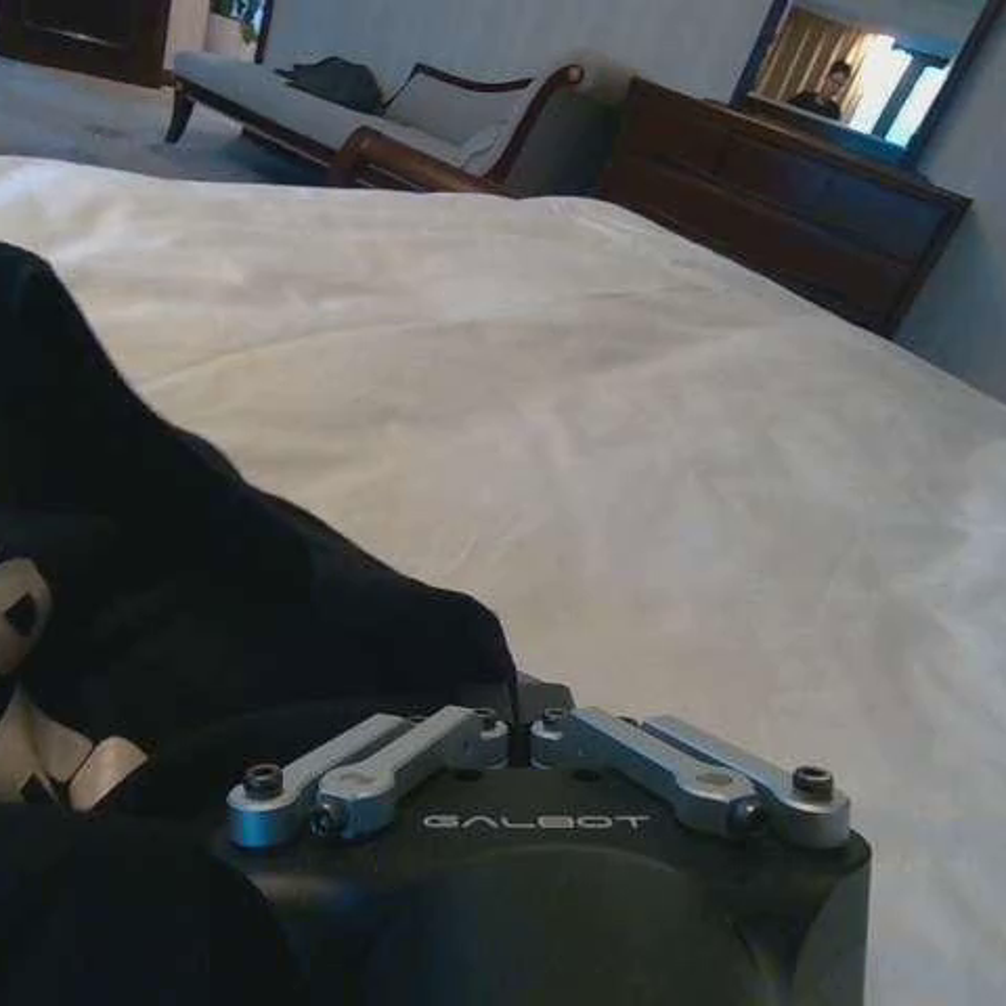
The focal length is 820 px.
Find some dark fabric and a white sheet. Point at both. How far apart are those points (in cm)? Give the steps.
Dark fabric: pixel (340, 82), depth ≈ 345.1 cm
White sheet: pixel (726, 512), depth ≈ 49.3 cm
Difference across the image ≈ 193.0 cm
Depth difference = 345.1 − 49.3 = 295.8 cm
Straight-line distance = √(difference across the image² + depth difference²) = √(193.0² + 295.8²) = 353.2 cm
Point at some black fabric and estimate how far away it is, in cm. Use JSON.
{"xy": [177, 602], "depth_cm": 26.7}
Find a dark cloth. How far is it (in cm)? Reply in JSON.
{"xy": [805, 99], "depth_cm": 287.1}
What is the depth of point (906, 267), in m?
2.483
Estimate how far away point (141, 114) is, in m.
3.765
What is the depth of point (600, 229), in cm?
125.1
